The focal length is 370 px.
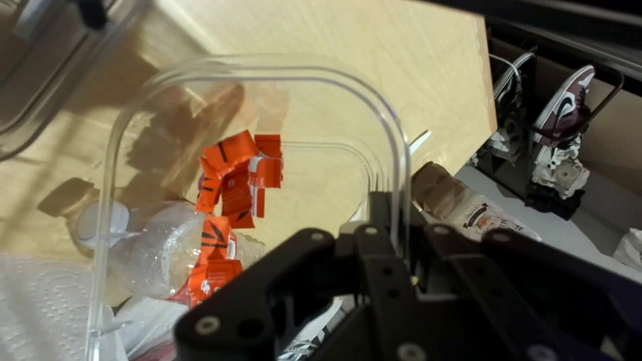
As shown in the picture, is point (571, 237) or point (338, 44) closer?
point (338, 44)

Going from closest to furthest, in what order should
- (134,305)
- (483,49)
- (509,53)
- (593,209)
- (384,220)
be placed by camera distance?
(384,220), (134,305), (483,49), (509,53), (593,209)

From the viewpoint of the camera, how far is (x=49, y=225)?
0.228 metres

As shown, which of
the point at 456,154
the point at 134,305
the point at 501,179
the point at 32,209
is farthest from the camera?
the point at 501,179

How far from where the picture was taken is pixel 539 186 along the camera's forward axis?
1628mm

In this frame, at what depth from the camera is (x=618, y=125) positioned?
1.312 m

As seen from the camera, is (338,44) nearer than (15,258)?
No

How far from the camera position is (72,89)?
193mm

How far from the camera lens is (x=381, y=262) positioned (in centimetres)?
9.9

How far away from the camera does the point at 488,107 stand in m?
0.516

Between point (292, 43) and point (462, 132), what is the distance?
33.2 cm

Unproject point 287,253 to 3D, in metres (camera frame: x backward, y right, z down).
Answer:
(-0.111, -0.011, 0.022)

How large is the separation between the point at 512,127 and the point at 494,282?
1.529 m

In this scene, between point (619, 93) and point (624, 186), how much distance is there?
52.0cm

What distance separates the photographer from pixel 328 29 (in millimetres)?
271

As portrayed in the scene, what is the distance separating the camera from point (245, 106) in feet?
0.866

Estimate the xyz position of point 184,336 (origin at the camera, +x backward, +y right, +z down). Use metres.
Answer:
(-0.080, -0.030, 0.034)

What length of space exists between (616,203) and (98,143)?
6.266ft

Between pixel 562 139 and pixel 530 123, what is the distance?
138 mm

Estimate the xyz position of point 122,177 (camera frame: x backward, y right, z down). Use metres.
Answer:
(-0.241, -0.132, -0.002)

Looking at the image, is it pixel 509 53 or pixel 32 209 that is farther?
pixel 509 53

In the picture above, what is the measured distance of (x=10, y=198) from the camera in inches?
8.09

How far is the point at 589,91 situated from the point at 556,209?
612 millimetres
